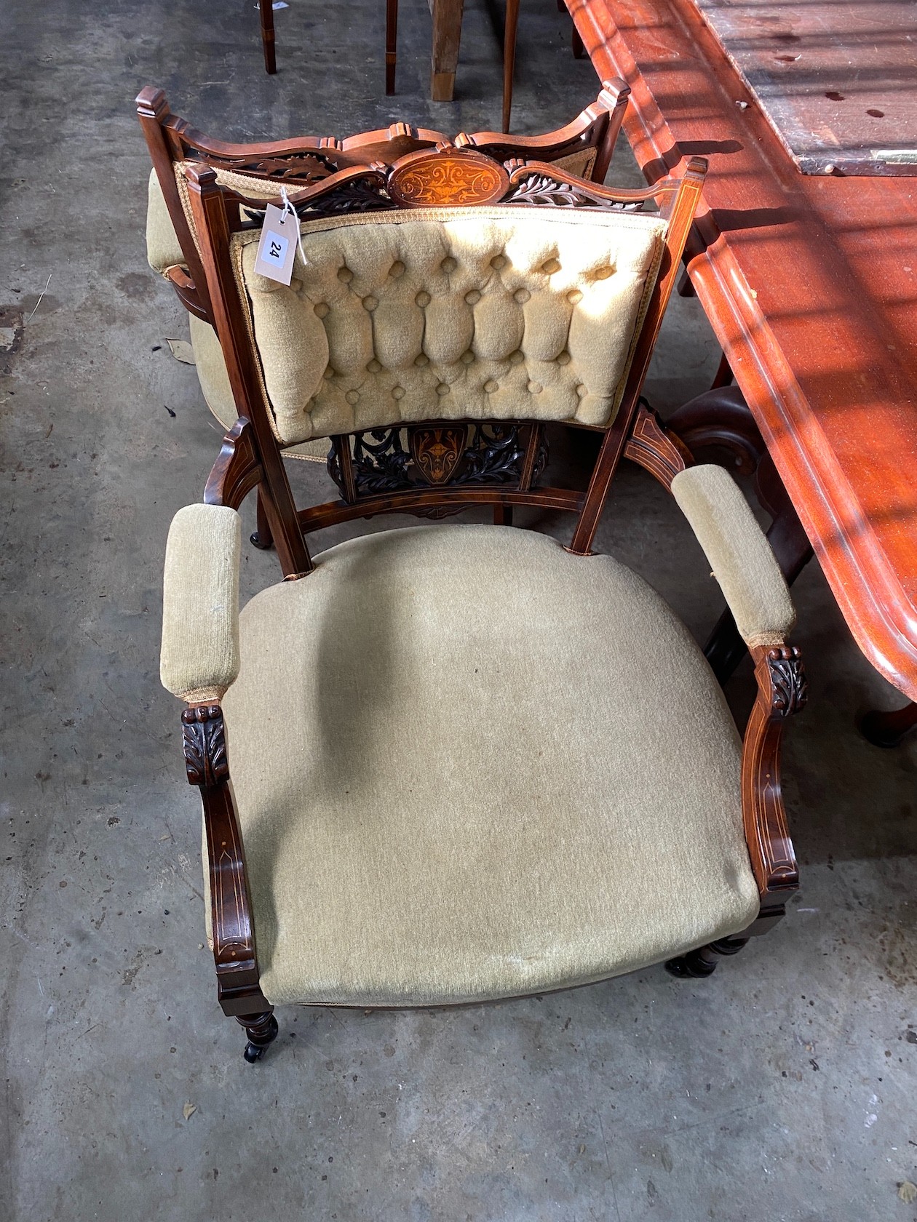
Between the white paper tag at (278, 246) and the marquetry inlay oval at (447, 180), the bigger item is the marquetry inlay oval.
The width of the white paper tag at (278, 246) is 3 cm.
In camera coordinates, the marquetry inlay oval at (447, 180) has a depth of 107 cm.
The white paper tag at (278, 246) sits 102 cm from the camera.
